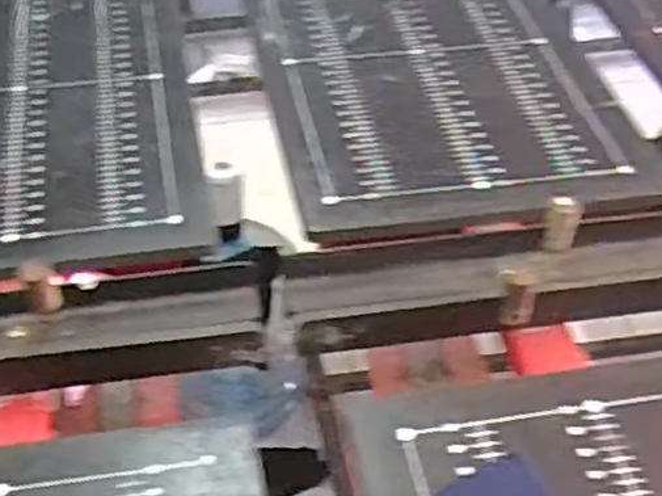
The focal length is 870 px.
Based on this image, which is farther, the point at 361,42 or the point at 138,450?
the point at 361,42

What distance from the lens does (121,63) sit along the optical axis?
3.547 feet

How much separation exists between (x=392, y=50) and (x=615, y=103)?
0.277m

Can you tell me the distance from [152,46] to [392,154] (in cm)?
36.5

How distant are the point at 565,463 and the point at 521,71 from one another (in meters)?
0.555

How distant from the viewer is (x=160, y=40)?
3.671 ft

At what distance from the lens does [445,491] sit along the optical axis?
0.666m

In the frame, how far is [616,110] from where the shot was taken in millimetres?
1053

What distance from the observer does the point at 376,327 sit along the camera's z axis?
0.790m

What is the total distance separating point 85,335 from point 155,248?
0.124m

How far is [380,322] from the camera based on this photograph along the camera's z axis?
0.791 m

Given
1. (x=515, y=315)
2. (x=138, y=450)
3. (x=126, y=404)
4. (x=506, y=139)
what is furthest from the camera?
(x=506, y=139)

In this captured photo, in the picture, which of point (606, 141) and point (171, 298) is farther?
point (606, 141)

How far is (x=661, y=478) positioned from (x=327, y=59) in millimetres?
629

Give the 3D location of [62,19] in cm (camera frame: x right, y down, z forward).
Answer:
(-35.4, -30.1, 113.8)

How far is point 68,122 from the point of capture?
3.210ft

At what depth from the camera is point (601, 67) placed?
1.120m

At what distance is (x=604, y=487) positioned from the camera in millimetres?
677

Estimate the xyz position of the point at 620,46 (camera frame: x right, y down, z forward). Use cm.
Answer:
(37.5, -26.1, 116.3)

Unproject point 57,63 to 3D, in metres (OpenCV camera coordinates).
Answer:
(-0.339, -0.228, 1.065)

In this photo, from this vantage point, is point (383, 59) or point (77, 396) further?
point (383, 59)

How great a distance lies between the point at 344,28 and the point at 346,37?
0.072 ft

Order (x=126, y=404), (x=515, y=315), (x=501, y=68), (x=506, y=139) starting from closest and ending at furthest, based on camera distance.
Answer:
(x=515, y=315) → (x=126, y=404) → (x=506, y=139) → (x=501, y=68)
